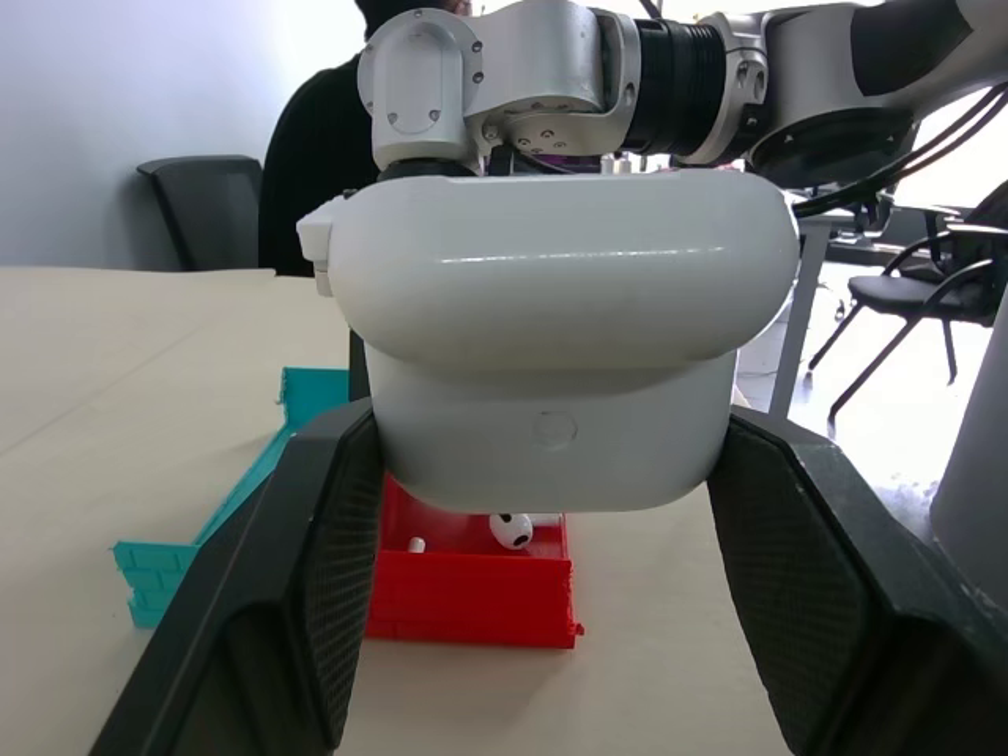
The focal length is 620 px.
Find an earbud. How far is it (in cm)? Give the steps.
Location: (512, 528)
Opposite edges: (492, 531), (533, 531)
Span in the image = 533 − 492 = 41 px
Actual span ≈ 1.7 cm
Depth = focal length × actual span ÷ span in the image = 620 × 1.7 ÷ 41 = 25.7 cm
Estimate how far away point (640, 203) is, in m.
0.073
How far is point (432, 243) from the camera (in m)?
0.072
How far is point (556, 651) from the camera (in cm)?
23.0
